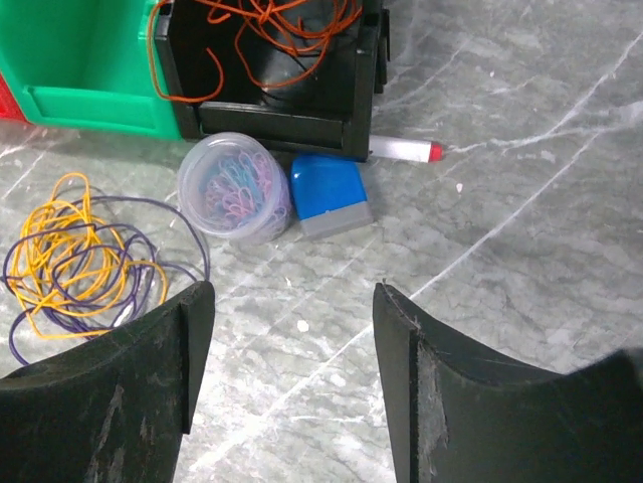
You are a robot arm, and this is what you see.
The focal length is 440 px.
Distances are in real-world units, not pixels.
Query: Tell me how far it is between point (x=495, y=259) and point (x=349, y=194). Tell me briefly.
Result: Around 0.096 meters.
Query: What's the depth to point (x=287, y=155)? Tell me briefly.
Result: Looks like 0.286 meters.
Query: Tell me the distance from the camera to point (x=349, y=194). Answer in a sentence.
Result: That's 0.262 meters.
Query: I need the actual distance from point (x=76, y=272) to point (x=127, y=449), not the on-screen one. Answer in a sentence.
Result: I'd say 0.276 meters.
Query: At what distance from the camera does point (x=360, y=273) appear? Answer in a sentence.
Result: It's roughly 0.277 meters from the lens.
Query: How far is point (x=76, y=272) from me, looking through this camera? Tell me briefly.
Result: About 0.313 meters from the camera.
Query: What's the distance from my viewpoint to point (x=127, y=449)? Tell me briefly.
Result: 0.078 meters from the camera.
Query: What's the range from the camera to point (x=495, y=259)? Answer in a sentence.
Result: That's 0.264 meters.
